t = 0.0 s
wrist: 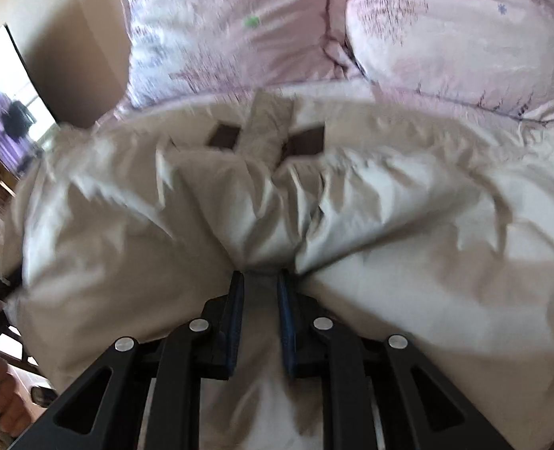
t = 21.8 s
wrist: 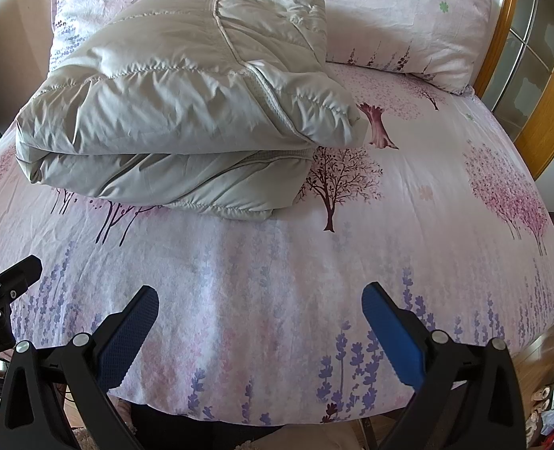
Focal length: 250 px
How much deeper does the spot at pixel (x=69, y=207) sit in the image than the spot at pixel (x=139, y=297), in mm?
Around 99 mm.
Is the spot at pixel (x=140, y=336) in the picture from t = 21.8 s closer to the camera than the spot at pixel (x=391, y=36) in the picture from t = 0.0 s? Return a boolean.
True
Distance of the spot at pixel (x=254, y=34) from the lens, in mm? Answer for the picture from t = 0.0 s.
Around 291 mm.
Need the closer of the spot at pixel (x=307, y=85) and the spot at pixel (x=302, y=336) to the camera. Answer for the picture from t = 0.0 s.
The spot at pixel (x=302, y=336).
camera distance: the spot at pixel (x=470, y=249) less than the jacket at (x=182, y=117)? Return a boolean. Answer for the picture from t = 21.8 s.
False
